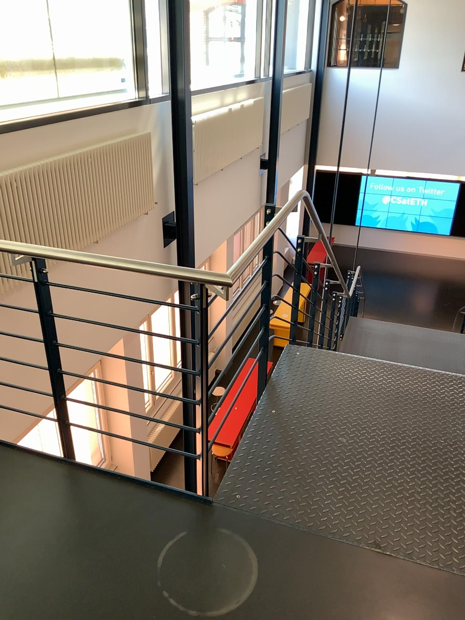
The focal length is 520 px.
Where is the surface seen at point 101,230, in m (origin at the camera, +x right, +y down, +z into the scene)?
(-1.11, -0.63, 4.41)

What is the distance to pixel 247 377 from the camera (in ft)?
8.05

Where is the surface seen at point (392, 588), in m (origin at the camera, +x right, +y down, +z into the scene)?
(0.54, 0.95, 1.72)

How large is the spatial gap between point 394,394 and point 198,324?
136 centimetres

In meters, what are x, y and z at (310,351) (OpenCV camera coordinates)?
(0.46, 0.28, 3.00)

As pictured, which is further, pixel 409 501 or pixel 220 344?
pixel 409 501

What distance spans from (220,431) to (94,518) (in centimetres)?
59

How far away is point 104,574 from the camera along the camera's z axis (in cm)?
174

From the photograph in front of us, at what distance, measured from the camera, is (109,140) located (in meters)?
4.39

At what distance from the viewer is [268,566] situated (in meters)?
1.77

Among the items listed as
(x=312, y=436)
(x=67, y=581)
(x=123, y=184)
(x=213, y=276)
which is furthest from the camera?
(x=123, y=184)

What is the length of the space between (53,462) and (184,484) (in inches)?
23.1

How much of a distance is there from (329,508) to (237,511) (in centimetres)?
36

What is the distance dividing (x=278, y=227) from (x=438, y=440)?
1.26 meters

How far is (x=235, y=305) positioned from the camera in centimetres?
215

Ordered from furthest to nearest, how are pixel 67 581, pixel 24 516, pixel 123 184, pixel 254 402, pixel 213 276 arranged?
pixel 123 184, pixel 254 402, pixel 24 516, pixel 67 581, pixel 213 276

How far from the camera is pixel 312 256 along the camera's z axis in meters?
3.85

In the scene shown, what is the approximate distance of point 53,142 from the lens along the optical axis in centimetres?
376

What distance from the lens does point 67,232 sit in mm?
3918

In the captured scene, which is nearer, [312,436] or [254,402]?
[312,436]

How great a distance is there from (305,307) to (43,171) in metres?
2.39

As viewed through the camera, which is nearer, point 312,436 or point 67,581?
point 67,581

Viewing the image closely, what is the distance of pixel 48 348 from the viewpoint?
2.12 meters
